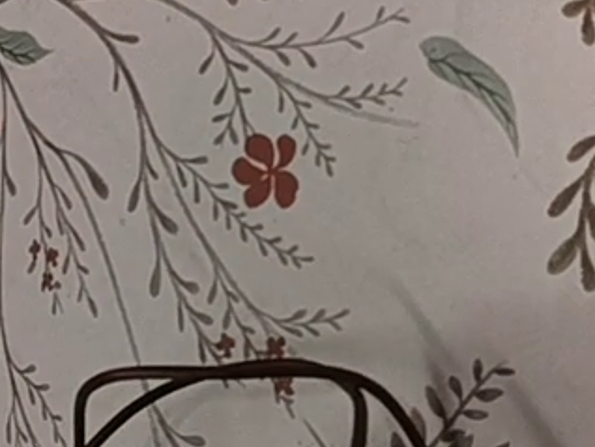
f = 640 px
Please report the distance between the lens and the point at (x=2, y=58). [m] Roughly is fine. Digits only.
0.15
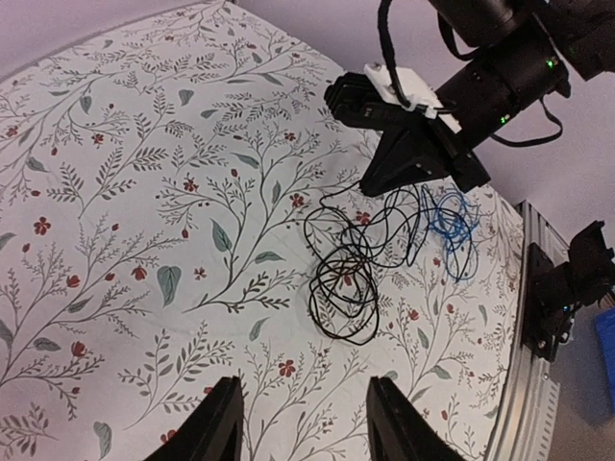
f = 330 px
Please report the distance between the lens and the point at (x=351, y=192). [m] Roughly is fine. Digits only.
0.36
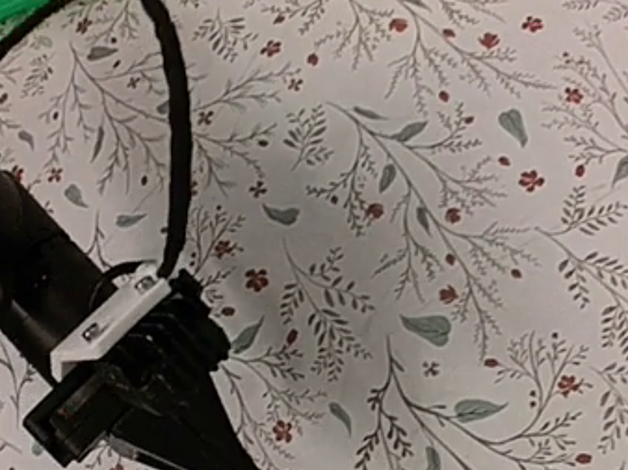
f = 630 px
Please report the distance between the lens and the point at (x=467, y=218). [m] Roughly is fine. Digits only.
0.42
